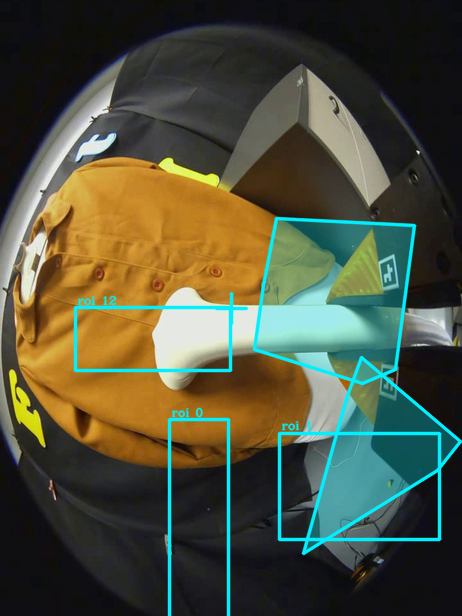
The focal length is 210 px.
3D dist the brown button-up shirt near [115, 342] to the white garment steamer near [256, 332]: 20.3 cm.
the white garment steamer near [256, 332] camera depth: 12.3 cm.
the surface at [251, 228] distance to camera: 28.2 cm.
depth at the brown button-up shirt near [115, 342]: 21.6 cm.
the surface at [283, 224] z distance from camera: 29.3 cm.
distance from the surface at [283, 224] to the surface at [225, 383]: 24.7 cm.
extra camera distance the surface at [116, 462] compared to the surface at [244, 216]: 16.5 cm.
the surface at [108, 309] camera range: 21.9 cm.
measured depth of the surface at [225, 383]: 25.3 cm.
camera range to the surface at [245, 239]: 28.0 cm.
